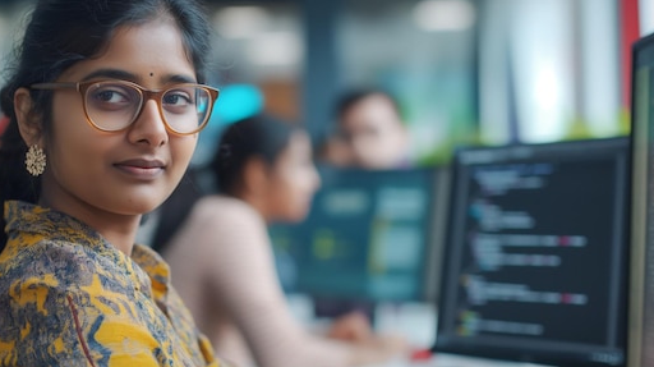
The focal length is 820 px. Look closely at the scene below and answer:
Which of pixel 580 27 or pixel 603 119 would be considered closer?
pixel 603 119

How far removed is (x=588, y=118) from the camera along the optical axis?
4096mm

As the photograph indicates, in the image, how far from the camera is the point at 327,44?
6.48m

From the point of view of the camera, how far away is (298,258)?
2689 mm

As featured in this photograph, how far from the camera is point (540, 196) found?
1523mm

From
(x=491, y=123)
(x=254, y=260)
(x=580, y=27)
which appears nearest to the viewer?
(x=254, y=260)

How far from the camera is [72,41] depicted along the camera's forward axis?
3.48 ft

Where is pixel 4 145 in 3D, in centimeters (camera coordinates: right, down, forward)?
(-48, -6, 122)

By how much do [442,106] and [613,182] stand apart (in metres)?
5.22

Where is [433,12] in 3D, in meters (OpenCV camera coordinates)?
(0.88, -1.41, 6.80)

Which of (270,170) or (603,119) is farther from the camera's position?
(603,119)

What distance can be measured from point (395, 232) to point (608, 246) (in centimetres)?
112

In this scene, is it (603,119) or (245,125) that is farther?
(603,119)

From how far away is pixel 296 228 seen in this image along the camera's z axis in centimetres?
271

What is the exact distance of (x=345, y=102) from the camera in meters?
4.13

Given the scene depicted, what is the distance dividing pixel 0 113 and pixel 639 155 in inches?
38.2

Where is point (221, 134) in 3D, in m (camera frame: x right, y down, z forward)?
(-0.21, -0.10, 1.66)

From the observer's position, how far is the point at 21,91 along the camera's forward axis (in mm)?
1109

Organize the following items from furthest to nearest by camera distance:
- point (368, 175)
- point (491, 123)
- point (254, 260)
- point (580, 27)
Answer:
point (491, 123)
point (580, 27)
point (368, 175)
point (254, 260)

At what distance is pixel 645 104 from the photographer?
1226 mm

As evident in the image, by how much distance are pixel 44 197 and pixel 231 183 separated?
1328 millimetres

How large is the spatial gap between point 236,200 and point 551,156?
110 centimetres

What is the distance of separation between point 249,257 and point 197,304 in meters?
0.20
